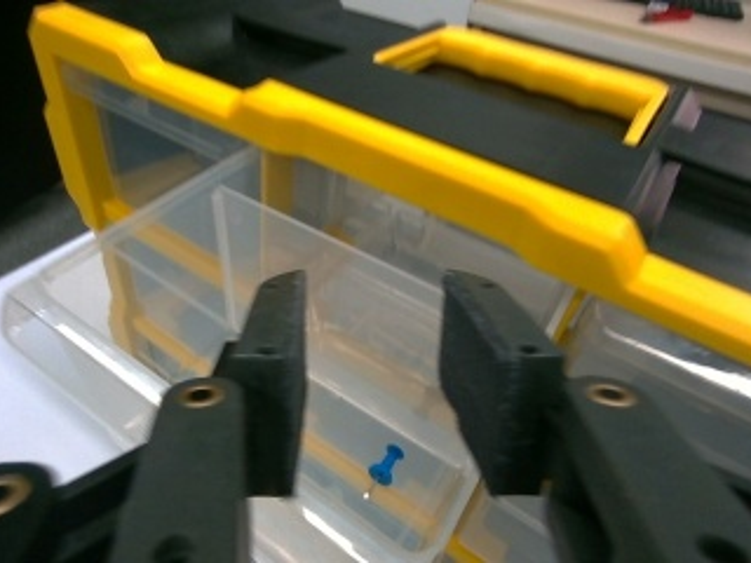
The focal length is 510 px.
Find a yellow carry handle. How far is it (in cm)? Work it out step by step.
Pixel: (529, 66)
Edges: (417, 37), (657, 117)
Span in pixels = √((657 - 417)² + (117 - 37)²) = 253 px
Real span ≈ 11.0 cm
Distance = focal length · real span / span in pixels = 510 · 11.0 / 253 = 22.2 cm
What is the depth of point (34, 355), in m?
0.124
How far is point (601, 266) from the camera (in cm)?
12.9
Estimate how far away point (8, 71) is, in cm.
128.5
